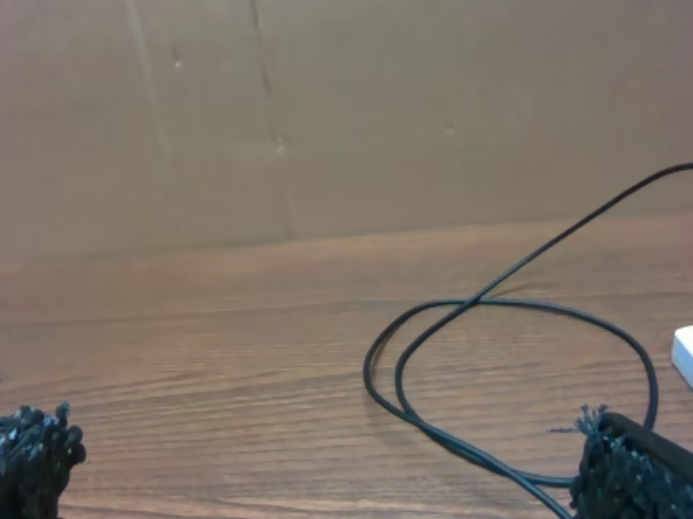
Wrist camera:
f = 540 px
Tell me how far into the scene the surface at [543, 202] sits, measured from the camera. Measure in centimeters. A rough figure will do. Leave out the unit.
60
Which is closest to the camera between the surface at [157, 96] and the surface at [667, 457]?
surface at [667, 457]
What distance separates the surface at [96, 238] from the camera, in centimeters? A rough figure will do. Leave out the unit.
68
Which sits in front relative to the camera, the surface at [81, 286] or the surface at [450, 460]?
surface at [450, 460]
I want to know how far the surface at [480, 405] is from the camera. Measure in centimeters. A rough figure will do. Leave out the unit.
36
